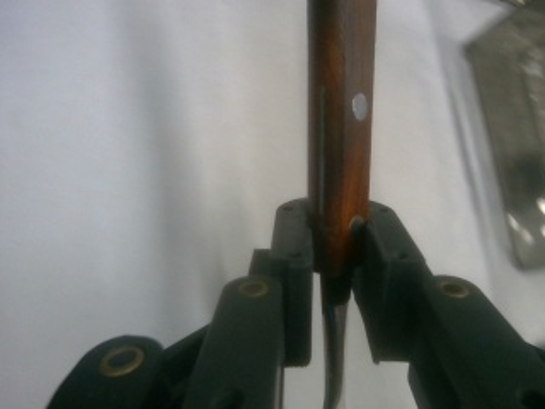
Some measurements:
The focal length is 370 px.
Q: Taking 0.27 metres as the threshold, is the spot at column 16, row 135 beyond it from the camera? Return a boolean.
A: false
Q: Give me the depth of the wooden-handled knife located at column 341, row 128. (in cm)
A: 7.7 centimetres
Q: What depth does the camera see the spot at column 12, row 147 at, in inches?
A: 4.7 inches
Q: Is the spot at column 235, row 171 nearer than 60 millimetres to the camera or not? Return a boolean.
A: false
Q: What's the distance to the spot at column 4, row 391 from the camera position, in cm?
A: 10.5 centimetres
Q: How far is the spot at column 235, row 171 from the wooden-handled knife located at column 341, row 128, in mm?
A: 75 millimetres
